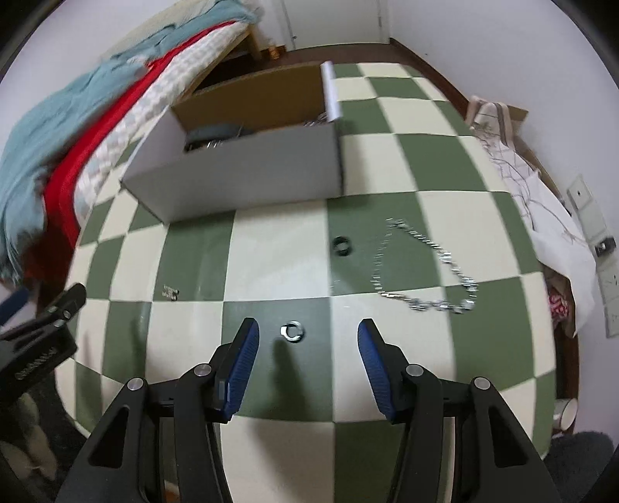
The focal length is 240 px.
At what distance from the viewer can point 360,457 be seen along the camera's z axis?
0.349 feet

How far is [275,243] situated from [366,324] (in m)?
0.096

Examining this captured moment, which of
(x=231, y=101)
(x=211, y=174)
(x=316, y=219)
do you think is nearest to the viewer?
(x=211, y=174)

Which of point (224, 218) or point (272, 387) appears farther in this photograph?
point (224, 218)

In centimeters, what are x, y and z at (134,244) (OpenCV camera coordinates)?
(-18.7, -1.9, 20.7)

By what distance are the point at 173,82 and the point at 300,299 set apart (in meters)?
0.811

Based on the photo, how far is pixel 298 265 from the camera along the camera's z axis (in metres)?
0.165

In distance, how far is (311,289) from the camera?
0.513 ft

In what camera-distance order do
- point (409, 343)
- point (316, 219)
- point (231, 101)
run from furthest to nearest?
point (231, 101) > point (316, 219) > point (409, 343)

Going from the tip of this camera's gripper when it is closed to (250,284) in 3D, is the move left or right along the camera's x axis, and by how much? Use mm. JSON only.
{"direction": "left", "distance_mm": 42}

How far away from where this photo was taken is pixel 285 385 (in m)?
0.133

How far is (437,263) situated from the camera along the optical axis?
14.8 centimetres

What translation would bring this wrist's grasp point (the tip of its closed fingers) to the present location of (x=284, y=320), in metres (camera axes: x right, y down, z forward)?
(-0.016, 0.001, 0.022)

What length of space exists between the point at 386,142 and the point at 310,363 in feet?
0.666

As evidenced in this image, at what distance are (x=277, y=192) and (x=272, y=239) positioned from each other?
0.119 ft

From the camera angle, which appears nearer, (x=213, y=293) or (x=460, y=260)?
(x=460, y=260)

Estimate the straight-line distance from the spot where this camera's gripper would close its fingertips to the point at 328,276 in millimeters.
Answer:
42

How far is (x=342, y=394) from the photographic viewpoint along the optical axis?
0.414 feet

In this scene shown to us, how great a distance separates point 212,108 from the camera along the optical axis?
206 millimetres

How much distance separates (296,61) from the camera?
4.413 feet

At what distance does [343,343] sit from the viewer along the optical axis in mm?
139

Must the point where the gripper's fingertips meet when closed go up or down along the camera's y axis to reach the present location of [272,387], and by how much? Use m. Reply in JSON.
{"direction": "down", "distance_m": 0.042}

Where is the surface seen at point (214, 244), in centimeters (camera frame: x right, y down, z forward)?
(-7.6, -1.5, 18.5)

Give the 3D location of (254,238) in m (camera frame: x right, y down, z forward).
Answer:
(-0.041, -0.019, 0.180)

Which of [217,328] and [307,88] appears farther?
[307,88]

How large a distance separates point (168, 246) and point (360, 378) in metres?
0.194

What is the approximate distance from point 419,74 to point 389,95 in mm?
123
